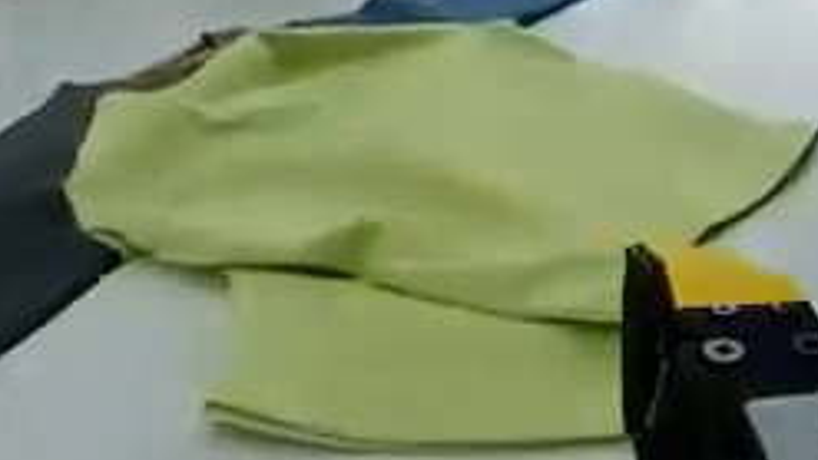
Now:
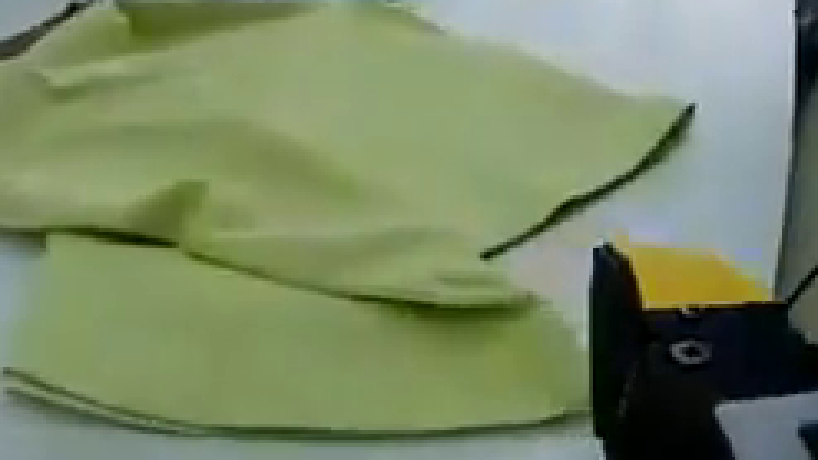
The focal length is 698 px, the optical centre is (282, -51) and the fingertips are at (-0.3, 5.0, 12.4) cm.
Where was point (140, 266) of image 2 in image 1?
[327, 298]
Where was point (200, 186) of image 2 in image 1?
[375, 219]
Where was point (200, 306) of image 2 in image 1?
[391, 335]
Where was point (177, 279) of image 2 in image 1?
[364, 310]
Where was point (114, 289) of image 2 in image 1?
[304, 322]
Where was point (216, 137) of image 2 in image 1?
[378, 168]
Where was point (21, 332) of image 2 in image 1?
[212, 365]
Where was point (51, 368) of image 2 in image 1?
[255, 400]
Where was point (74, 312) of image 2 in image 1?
[268, 346]
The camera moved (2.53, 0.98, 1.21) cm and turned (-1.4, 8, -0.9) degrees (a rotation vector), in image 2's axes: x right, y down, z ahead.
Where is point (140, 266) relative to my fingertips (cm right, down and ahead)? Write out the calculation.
In image 1: (327, 298)
Lens distortion: too large to triangulate
Estimated depth ≈ 17.8 cm
Right of the camera ≈ -4.0 cm
Down from the camera ≈ 8.9 cm
From the fingertips = (right, down, depth) − fingertips = (-4.0, 8.9, 17.8) − (-0.3, 5.0, 12.4) = (-3.7, 3.9, 5.4) cm
Would the fingertips close on that exact spot? no
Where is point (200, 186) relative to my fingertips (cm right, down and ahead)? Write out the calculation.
In image 1: (375, 219)
Lens distortion: too large to triangulate
Estimated depth ≈ 21.1 cm
Right of the camera ≈ -2.6 cm
Down from the camera ≈ 7.5 cm
From the fingertips = (right, down, depth) − fingertips = (-2.6, 7.5, 21.1) − (-0.3, 5.0, 12.4) = (-2.3, 2.5, 8.7) cm
Would the fingertips close on that exact spot? no
